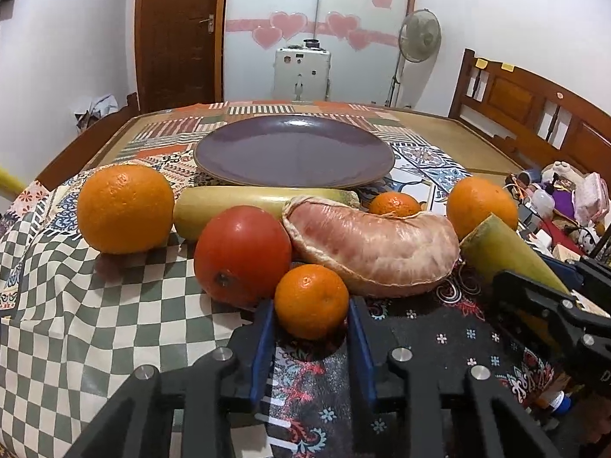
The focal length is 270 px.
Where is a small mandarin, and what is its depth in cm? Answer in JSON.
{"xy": [312, 301], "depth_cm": 10.5}
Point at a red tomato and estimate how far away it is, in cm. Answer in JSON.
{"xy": [243, 255], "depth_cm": 10.9}
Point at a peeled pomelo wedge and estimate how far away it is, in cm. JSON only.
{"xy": [373, 247], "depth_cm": 12.6}
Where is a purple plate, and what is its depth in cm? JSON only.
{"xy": [294, 156], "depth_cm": 25.4}
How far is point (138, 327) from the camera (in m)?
0.11
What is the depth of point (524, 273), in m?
0.11
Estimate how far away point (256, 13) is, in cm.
141.0
